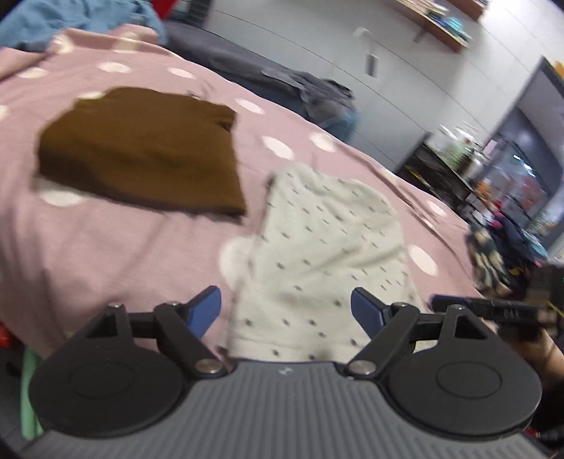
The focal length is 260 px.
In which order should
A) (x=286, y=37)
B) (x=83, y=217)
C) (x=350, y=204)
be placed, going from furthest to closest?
1. (x=286, y=37)
2. (x=350, y=204)
3. (x=83, y=217)

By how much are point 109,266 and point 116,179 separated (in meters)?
0.071

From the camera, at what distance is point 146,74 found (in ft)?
1.301

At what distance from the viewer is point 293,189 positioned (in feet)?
1.106

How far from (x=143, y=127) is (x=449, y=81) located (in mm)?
1609

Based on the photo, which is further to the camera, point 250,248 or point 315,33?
point 315,33

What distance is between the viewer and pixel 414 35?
108.8 centimetres

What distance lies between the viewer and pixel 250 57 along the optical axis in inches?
42.40

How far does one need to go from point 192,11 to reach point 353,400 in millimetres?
2204

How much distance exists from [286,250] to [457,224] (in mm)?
598

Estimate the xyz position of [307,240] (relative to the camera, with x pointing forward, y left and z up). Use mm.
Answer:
(268, -24, -11)

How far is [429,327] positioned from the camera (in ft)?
0.269

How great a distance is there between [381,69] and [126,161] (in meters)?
1.570

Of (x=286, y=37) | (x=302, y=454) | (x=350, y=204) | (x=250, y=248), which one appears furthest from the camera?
(x=286, y=37)

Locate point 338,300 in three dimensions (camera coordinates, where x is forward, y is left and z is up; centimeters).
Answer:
(21.2, -4.5, -6.0)

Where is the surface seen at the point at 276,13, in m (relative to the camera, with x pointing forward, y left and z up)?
(1.324, 0.053, 1.441)

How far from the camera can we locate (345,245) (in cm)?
28.9

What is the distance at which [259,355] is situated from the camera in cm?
16.1

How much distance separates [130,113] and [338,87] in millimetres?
1257

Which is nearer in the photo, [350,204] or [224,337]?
[224,337]

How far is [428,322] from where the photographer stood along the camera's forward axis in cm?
8.2

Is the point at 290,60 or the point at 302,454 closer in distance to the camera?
the point at 302,454

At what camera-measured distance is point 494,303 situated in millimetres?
192
